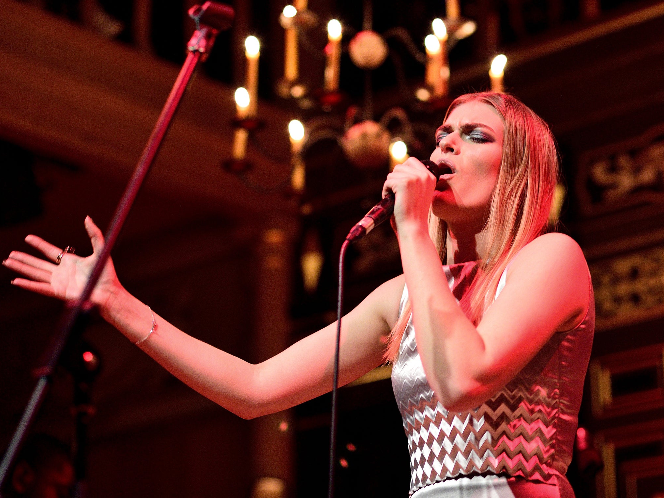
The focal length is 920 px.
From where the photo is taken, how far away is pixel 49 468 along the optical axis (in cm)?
307

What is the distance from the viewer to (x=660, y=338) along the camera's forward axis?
4.67 metres

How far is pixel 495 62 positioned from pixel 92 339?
4.85m

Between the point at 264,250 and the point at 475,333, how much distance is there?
508cm

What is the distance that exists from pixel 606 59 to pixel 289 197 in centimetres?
222

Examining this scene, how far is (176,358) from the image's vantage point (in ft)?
5.90

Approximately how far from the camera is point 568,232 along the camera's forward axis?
507cm

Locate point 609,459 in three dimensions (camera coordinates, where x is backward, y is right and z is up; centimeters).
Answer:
(-473, 143, -108)

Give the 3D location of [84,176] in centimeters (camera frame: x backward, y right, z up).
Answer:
(-653, -176, 52)

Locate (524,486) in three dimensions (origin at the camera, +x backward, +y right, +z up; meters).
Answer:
(-1.49, 0.31, -0.39)

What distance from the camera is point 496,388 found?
4.67 feet

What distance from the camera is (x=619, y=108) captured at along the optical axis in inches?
202

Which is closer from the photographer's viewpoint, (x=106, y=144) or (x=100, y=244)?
(x=100, y=244)

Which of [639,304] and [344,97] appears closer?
[344,97]

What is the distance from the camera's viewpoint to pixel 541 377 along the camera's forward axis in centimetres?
158

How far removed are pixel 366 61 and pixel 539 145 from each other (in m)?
2.22

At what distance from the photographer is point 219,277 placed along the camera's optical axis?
23.0 ft

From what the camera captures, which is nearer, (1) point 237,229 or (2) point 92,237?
(2) point 92,237

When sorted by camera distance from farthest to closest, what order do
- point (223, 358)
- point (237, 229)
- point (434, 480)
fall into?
point (237, 229) → point (223, 358) → point (434, 480)

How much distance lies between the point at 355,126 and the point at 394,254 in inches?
79.9

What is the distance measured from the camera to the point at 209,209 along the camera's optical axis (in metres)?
6.44

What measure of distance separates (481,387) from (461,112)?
0.63 m

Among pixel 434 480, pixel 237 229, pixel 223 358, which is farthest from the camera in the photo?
pixel 237 229
